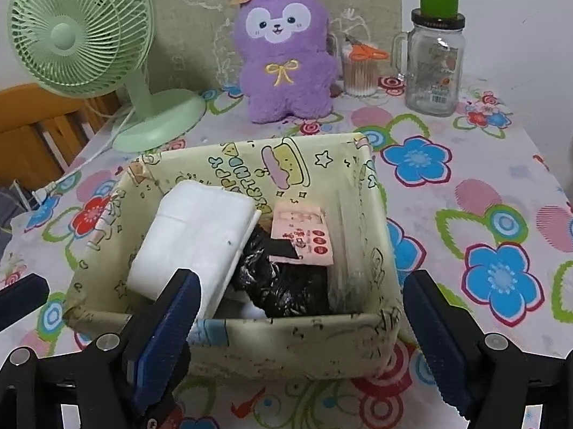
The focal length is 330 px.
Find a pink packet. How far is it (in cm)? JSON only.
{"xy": [306, 231], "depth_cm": 22.6}
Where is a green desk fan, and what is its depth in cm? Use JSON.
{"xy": [87, 40], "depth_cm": 29.9}
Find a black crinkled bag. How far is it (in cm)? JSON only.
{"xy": [287, 281], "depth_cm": 20.8}
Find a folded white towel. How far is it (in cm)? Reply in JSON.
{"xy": [195, 244], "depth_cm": 19.5}
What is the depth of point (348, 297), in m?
0.184
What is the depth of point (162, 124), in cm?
46.3
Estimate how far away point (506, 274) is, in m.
0.240
